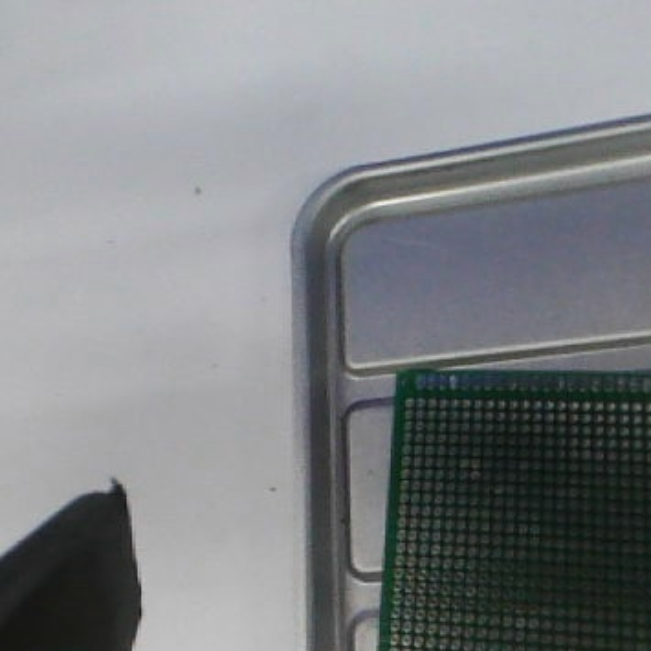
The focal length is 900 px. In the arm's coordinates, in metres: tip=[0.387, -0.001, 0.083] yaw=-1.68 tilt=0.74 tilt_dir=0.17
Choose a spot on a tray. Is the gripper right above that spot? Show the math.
Tray: at (321, 435)
Where the gripper would land: (518, 578)
Error right in the picture: about -0.043 m
Error up in the picture: about 0.033 m
Picture right, in the arm's axes = (cos(yaw), sin(yaw)) = (cos(-1.68), sin(-1.68)) = (-0.109, -0.994)
Picture up, in the arm's axes = (-sin(yaw), cos(yaw)) = (0.994, -0.109)
Move = error right * picture right + error up * picture up = -0.043 * (-0.109, -0.994) + 0.033 * (0.994, -0.109) = (0.037, 0.039) m
Target = tip + move = (0.387, -0.001) + (0.037, 0.039) = (0.424, 0.038) m
Length of the move = sqrt(0.037^2 + 0.039^2) = 0.054 m
Lined up (within 0.02 m)? 0.054 >= 0.02, so no
